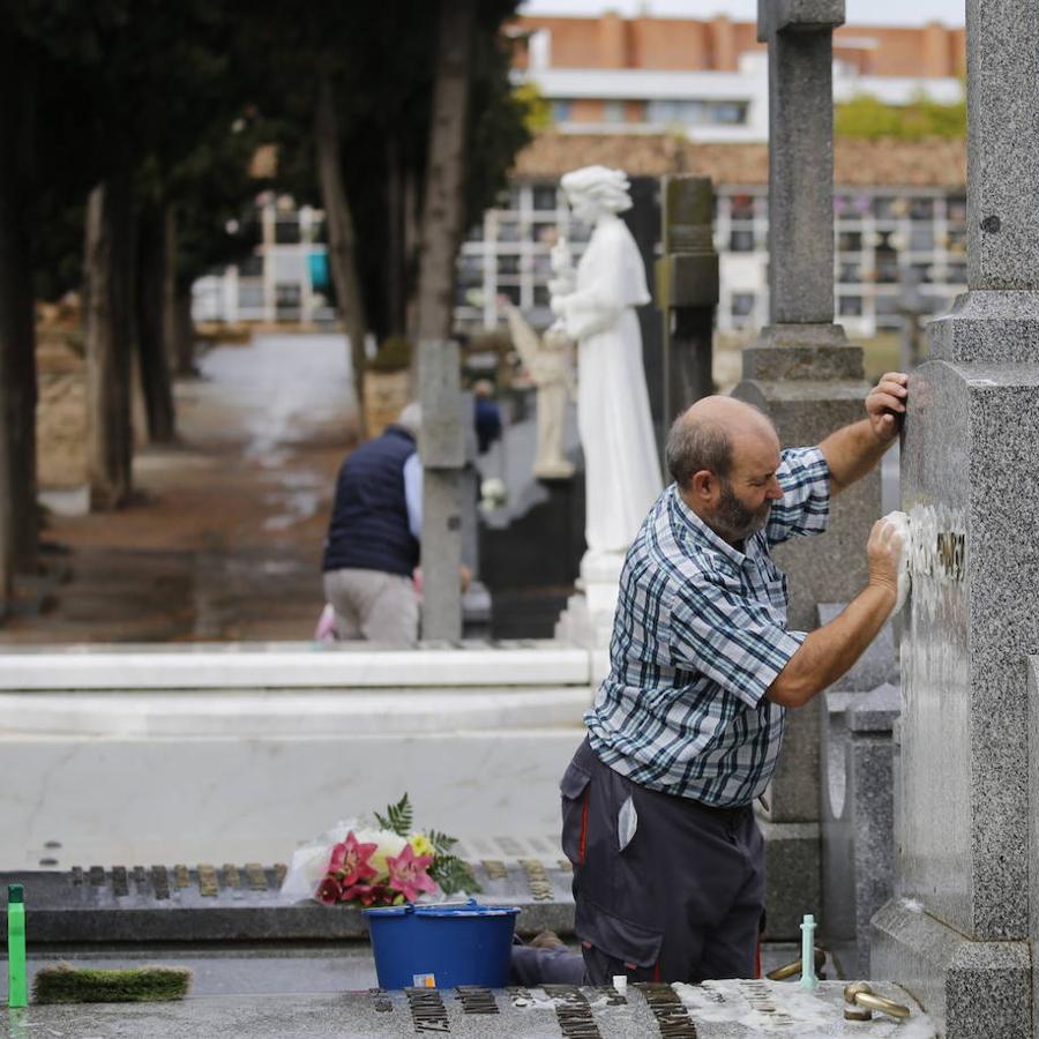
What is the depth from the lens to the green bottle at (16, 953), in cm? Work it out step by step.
Edges: (17, 883), (18, 1008)
Real size parallel to the image plane ~ 23.5 cm
Size in pixels = sqrt((18 - 17)**2 + (1008 - 883)**2) = 125 px
Focal length ~ 4800 px
Depth = focal length * real size / size in pixels = 4800 * 23.5 / 125 = 902.4 cm
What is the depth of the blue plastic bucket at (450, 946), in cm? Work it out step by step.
Edges: (371, 947), (513, 943)
Real size parallel to the image plane ~ 31.0 cm
Size in pixels = sqrt((513 - 371)**2 + (947 - 943)**2) = 142 px
Depth = focal length * real size / size in pixels = 4800 * 31.0 / 142 = 1047.9 cm
